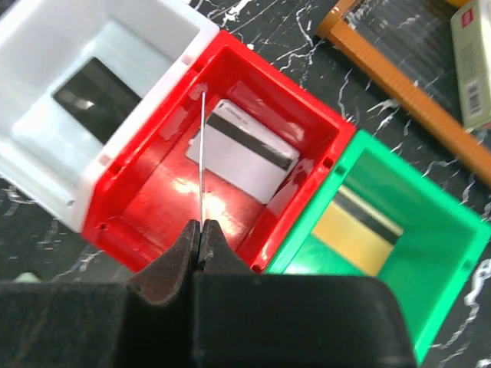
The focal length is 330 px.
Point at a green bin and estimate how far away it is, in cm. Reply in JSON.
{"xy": [446, 245], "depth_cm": 24.9}
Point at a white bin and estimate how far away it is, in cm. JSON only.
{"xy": [8, 115], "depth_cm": 26.9}
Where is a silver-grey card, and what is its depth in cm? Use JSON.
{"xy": [242, 149], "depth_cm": 29.9}
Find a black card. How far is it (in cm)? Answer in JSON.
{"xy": [97, 96], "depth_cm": 29.5}
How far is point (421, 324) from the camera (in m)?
0.229
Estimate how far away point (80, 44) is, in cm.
29.5
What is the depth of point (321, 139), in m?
0.256
